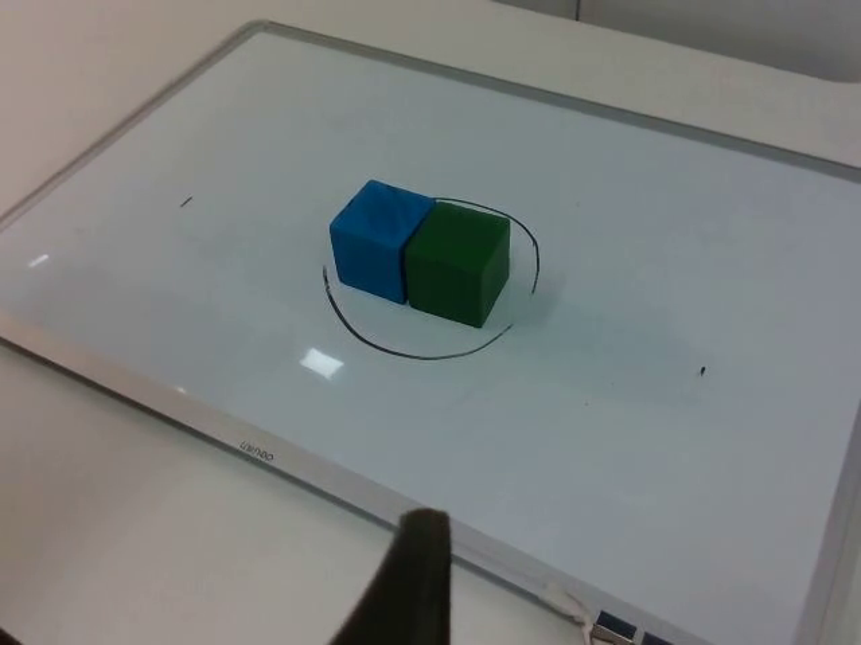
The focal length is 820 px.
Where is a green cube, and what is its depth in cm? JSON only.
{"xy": [455, 255], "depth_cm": 46.9}
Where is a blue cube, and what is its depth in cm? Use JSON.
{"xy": [371, 231], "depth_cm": 48.6}
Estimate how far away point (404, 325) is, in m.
0.504
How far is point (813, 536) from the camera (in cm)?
40.1
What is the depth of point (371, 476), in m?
0.436
